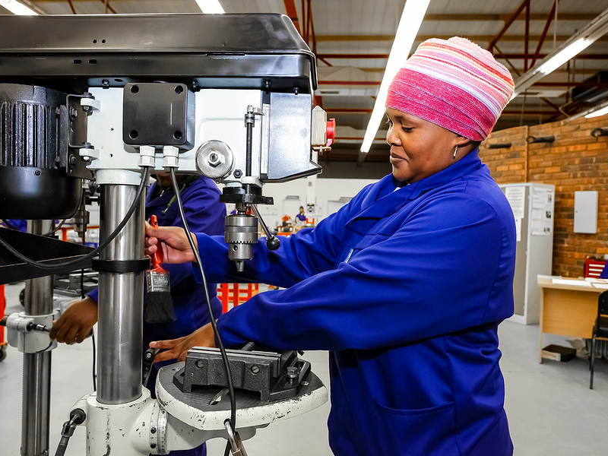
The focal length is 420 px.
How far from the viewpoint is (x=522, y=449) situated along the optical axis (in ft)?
7.41

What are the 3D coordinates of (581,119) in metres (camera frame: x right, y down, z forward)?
(3.80, -1.49, 5.83)

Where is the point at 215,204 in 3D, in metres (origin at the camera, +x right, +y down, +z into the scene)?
(-0.31, -0.08, 1.45)

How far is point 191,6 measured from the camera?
17.4 ft

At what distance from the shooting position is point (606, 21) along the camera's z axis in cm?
340

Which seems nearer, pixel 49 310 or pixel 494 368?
pixel 494 368

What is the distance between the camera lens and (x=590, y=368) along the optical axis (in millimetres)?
3172

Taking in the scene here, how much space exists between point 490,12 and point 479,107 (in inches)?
212

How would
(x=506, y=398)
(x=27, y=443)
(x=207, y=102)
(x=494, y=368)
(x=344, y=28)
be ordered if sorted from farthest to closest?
(x=344, y=28) → (x=506, y=398) → (x=27, y=443) → (x=494, y=368) → (x=207, y=102)

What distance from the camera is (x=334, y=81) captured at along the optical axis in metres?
6.04

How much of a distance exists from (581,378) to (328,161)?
10.4 metres

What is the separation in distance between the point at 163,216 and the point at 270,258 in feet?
1.85

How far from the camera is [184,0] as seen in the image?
5099mm

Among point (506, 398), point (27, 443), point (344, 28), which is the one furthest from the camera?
point (344, 28)

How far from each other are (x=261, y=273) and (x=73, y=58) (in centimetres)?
59

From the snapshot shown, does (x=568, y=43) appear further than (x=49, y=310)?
Yes

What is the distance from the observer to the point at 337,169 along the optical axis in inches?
526

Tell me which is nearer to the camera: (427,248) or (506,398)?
(427,248)

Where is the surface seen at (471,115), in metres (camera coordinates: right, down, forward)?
(0.34, -0.23, 0.86)

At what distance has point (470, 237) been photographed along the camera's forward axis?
0.72 metres

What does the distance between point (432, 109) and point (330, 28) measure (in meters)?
5.53

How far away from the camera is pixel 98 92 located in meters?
0.66

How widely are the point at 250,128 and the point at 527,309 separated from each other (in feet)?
17.4
